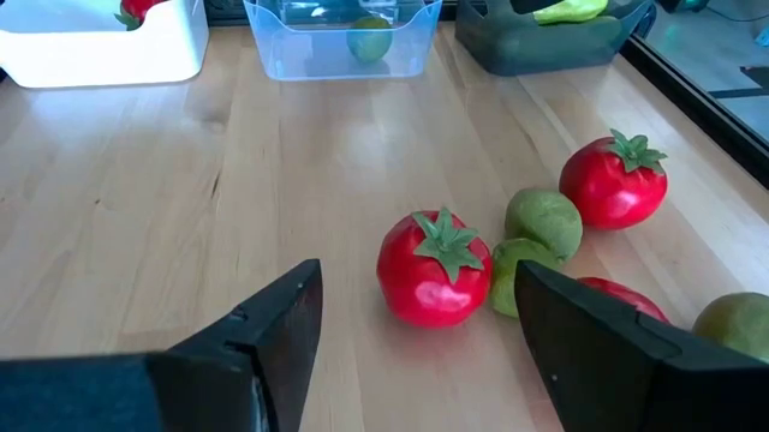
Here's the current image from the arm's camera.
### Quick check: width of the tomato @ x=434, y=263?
2.5 inches

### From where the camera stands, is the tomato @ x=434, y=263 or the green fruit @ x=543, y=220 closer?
the tomato

